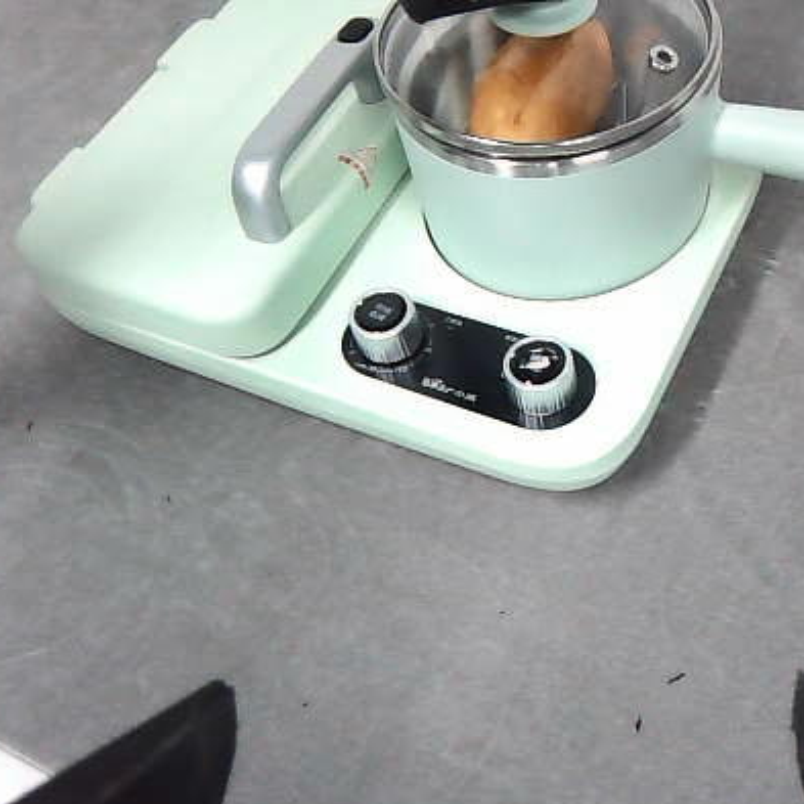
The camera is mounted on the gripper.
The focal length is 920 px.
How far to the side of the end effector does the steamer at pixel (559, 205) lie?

right: 2.0 cm

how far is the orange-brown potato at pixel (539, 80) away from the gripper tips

37.4 cm

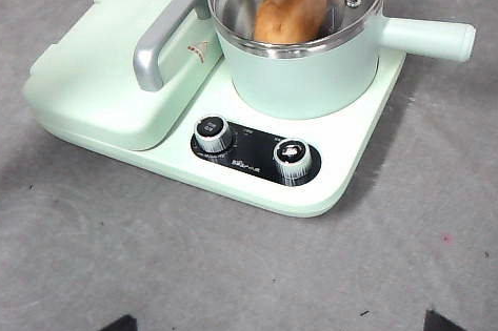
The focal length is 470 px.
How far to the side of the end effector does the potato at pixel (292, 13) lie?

right: 1.1 cm

